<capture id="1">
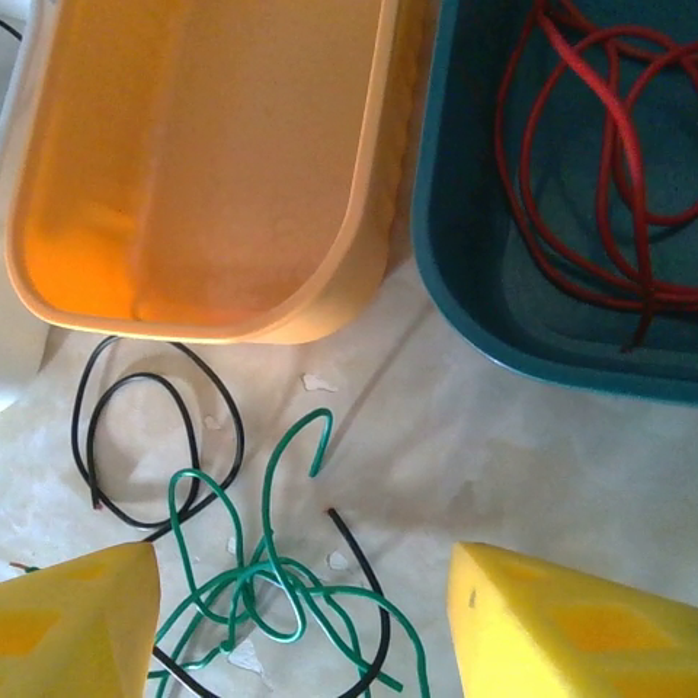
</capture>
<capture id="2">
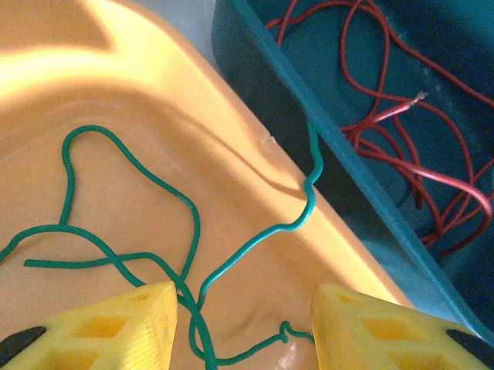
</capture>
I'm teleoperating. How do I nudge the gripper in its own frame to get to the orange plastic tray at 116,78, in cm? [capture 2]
left: 6, up: 6 and forward: 7
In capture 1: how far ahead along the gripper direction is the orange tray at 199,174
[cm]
23
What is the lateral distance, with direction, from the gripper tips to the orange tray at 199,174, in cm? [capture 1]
left: 5
